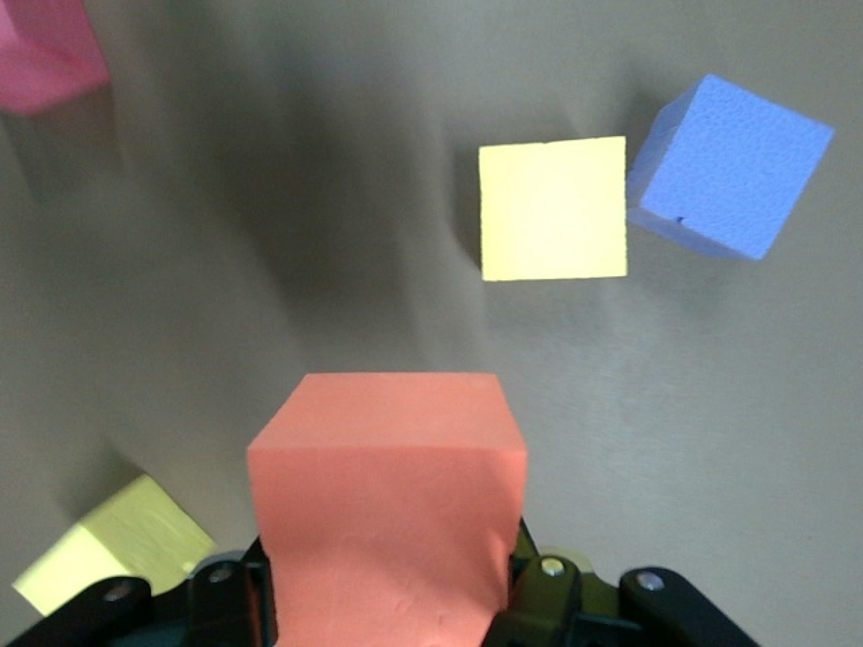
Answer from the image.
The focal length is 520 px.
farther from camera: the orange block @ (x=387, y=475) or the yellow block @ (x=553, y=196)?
The yellow block is deeper.
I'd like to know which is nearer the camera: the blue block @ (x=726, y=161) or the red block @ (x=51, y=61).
That would be the blue block.
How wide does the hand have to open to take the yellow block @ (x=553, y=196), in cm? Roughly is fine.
That'd be about 6 centimeters.
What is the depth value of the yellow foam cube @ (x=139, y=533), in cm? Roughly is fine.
30 centimeters, roughly.
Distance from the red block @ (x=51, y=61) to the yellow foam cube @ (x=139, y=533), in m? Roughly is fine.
Around 0.25 meters.
